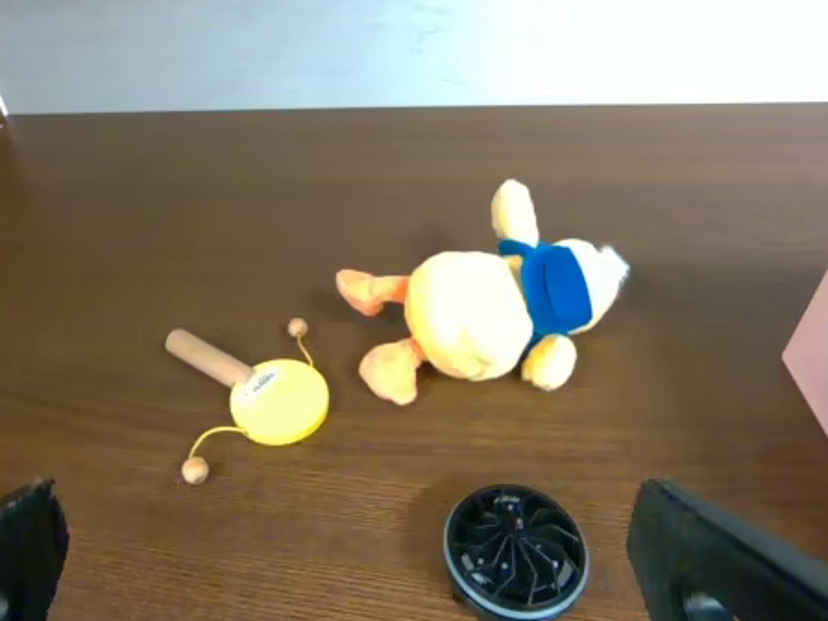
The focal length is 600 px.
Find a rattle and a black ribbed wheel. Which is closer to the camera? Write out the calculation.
Rattle: at (278, 390), depth ≈ 30.8 cm
Black ribbed wheel: at (516, 549), depth ≈ 21.8 cm
Comparison: 21.8 < 30.8
Closer to the camera: black ribbed wheel
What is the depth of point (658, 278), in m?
0.37
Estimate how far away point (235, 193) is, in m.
0.50
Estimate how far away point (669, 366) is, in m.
0.31
